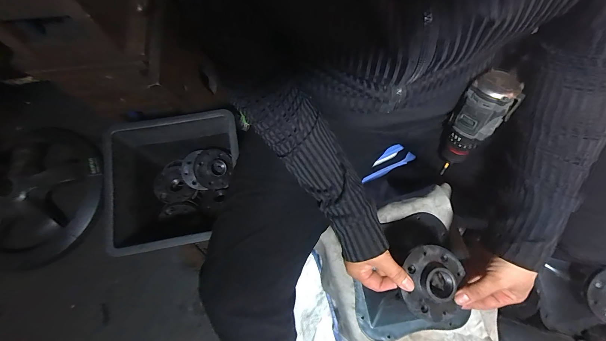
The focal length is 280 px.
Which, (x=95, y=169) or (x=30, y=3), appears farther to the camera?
(x=95, y=169)

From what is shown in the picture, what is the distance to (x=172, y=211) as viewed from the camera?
64.7 centimetres

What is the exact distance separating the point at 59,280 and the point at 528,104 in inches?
40.20

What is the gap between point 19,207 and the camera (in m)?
0.73

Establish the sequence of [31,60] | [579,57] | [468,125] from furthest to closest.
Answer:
[31,60] > [468,125] > [579,57]

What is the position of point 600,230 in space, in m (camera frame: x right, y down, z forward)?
(0.431, 0.087, 0.401)

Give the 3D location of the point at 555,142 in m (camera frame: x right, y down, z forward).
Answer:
(0.288, -0.032, 0.315)

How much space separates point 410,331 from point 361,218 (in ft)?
0.77

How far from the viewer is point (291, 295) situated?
41.2 cm

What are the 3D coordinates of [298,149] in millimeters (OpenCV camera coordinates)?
(-6, -27, 353)

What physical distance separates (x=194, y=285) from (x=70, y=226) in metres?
0.37

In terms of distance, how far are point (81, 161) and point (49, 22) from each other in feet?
1.54

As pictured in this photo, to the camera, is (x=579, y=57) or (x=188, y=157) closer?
(x=579, y=57)

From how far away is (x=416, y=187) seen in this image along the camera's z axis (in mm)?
795

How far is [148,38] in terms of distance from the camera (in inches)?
20.56

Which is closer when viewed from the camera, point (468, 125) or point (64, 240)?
point (468, 125)

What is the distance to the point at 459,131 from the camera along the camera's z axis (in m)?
0.38

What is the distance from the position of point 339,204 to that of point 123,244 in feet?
1.43

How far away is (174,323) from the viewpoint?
707mm

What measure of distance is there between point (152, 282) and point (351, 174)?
64.0 centimetres

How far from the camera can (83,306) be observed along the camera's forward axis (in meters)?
0.68

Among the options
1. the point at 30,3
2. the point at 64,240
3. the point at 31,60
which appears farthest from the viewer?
the point at 64,240

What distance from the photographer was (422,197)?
50.8 cm
